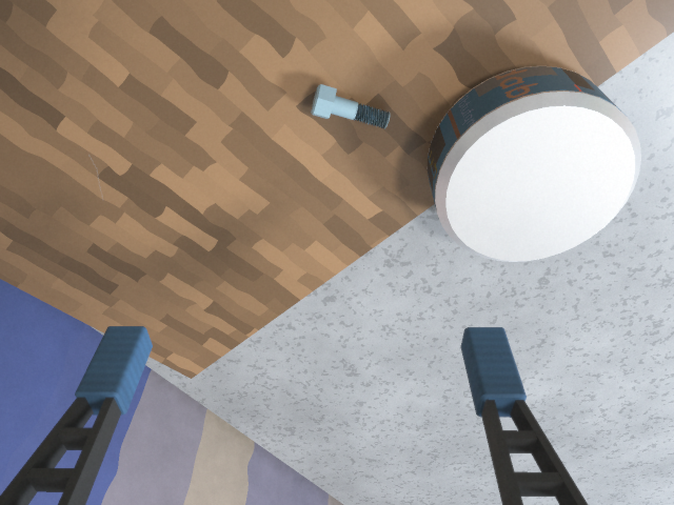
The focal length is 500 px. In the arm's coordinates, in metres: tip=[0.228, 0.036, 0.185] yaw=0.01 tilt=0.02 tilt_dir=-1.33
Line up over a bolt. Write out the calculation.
Bolt: pixel (347, 108)
Where the gripper would land: (321, 116)
Error right in the picture ≈ 0.011 m
Error up in the picture ≈ 0.004 m
Picture right, in the arm's axes = (cos(yaw), sin(yaw)) = (cos(0.01), sin(0.01)) = (1.000, 0.010)
Picture up, in the arm's axes = (-sin(yaw), cos(yaw)) = (-0.010, 1.000)
Move = error right × picture right + error up × picture up = 0.011 × (1.000, 0.010) + 0.004 × (-0.010, 1.000) = (0.011, 0.004) m
Target = tip + move = (0.228, 0.036) + (0.011, 0.004) = (0.239, 0.040) m
Length of the move = √(0.011² + 0.004²) = 0.012 m
Lined up before the move (within 0.02 m)? 0.012 < 0.02, so yes
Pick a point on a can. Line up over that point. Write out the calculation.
Can: pixel (531, 164)
Where the gripper would land: (321, 116)
Error right in the picture ≈ 0.086 m
Error up in the picture ≈ -0.009 m
Picture right, in the arm's axes = (cos(yaw), sin(yaw)) = (cos(0.01), sin(0.01)) = (1.000, 0.010)
Picture up, in the arm's axes = (-sin(yaw), cos(yaw)) = (-0.010, 1.000)
Move = error right × picture right + error up × picture up = 0.086 × (1.000, 0.010) + (-0.009) × (-0.010, 1.000) = (0.086, -0.008) m
Target = tip + move = (0.228, 0.036) + (0.086, -0.008) = (0.314, 0.028) m
Length of the move = √(0.086² + (-0.008)²) = 0.086 m
Lined up before the move (within 0.02 m)? 0.086 ≥ 0.02, so no
